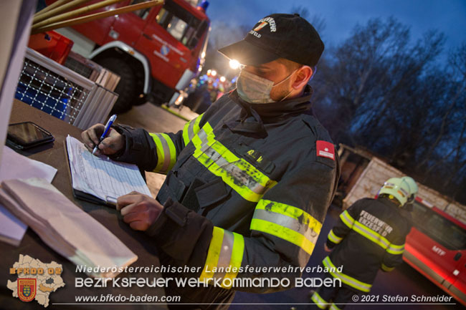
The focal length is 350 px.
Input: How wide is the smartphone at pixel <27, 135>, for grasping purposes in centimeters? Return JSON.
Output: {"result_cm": 6.2}
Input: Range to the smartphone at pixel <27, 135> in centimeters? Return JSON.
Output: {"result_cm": 82.6}
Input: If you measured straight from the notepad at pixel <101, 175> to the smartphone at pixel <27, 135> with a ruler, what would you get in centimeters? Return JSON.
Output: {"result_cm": 18.9}
